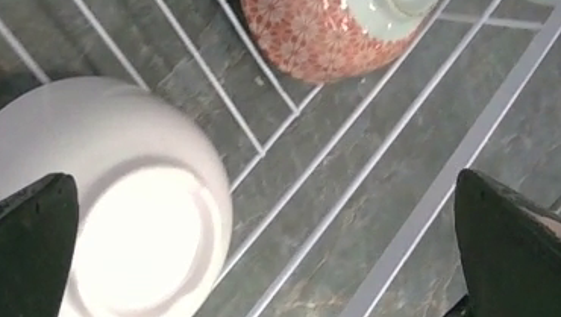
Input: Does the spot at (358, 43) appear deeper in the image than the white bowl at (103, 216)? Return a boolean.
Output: true
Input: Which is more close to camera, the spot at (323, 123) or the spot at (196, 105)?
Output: spot at (196, 105)
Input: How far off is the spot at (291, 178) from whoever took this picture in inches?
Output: 14.6
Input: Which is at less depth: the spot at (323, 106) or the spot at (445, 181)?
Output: spot at (445, 181)
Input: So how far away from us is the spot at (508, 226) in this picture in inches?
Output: 4.6
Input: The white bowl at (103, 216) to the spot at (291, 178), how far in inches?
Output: 6.7
